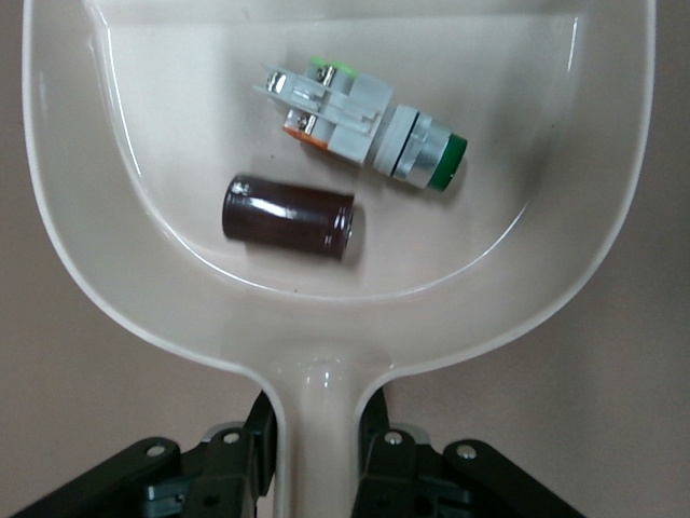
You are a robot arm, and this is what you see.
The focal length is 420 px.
**Could you estimate how far the surface at (114, 469) is from the camera?**
around 0.102 meters

**What's the depth to the surface at (91, 442)?**
around 0.224 meters

**At what distance from the camera does the surface at (19, 436) appear?**
around 0.226 meters

**Depth estimate for the surface at (101, 476), please.**
around 0.099 meters

**Say which is nearer to the lens: the surface at (347, 242) or the surface at (279, 417).**
the surface at (279, 417)

